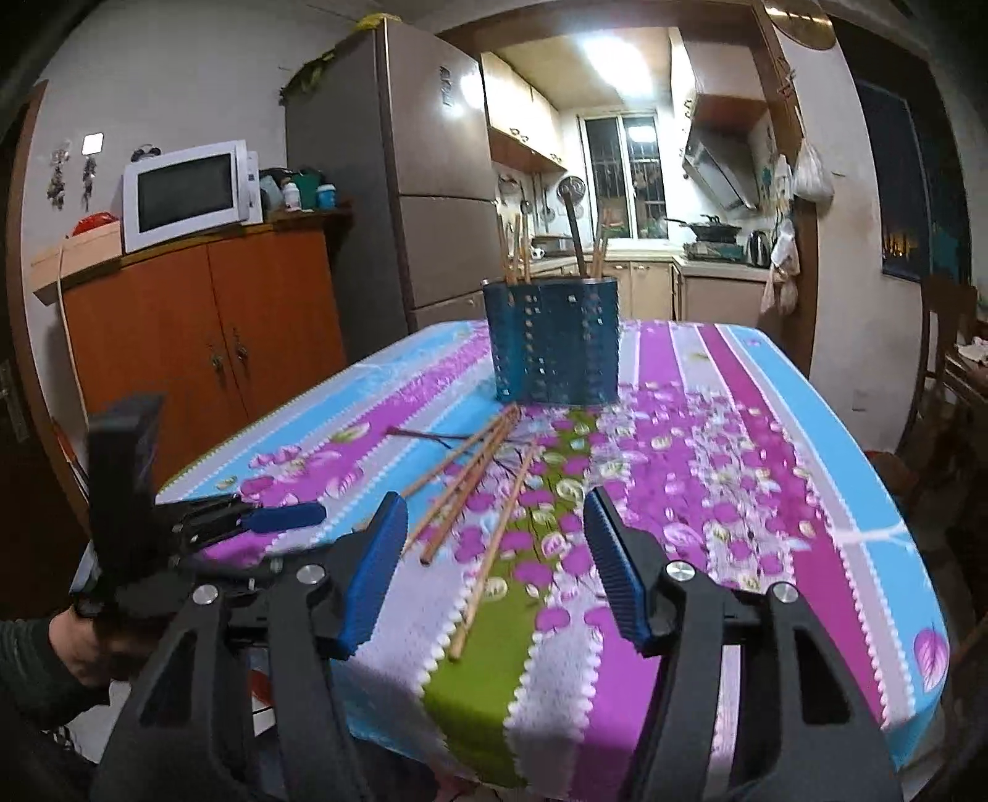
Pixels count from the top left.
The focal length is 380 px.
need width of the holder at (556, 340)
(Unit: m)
0.143 m.
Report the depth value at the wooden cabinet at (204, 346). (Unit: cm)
72.3 cm.
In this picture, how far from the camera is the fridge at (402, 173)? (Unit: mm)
928 mm.
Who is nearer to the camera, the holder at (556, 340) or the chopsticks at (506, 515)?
The chopsticks.
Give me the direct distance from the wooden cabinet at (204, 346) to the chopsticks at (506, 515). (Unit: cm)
88.7 cm.
